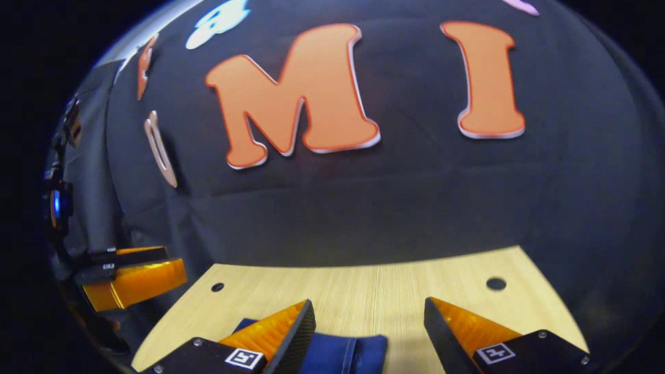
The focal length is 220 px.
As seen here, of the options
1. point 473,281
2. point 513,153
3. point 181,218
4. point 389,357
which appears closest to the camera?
point 389,357

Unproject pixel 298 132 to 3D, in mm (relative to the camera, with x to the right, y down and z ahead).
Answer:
(-68, -120, 405)

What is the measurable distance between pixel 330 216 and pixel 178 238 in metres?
0.67

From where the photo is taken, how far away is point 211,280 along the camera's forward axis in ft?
2.15

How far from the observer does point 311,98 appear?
372mm

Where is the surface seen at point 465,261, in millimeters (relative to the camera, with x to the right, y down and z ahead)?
(357, 223, 479)

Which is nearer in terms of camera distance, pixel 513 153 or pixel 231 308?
pixel 513 153

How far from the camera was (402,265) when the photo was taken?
54.1 cm

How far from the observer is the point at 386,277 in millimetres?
508

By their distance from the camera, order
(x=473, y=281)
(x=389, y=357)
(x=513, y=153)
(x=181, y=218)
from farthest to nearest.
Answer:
(x=181, y=218), (x=473, y=281), (x=513, y=153), (x=389, y=357)

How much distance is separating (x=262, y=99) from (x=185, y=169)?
342mm

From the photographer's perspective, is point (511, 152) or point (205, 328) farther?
point (205, 328)

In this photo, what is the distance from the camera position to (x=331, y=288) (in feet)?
1.69

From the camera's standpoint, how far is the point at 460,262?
481 mm

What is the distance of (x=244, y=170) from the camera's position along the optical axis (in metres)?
0.47

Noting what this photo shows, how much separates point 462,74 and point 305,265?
0.67 meters

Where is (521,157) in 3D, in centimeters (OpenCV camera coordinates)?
(39.1, -8.5, 33.0)

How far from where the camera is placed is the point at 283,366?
67mm

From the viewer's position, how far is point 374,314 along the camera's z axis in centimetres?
38.9

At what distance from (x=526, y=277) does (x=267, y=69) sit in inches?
31.18

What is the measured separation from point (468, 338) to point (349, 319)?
40.9 cm

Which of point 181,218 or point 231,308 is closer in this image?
point 231,308

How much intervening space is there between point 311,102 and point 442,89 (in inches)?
9.33
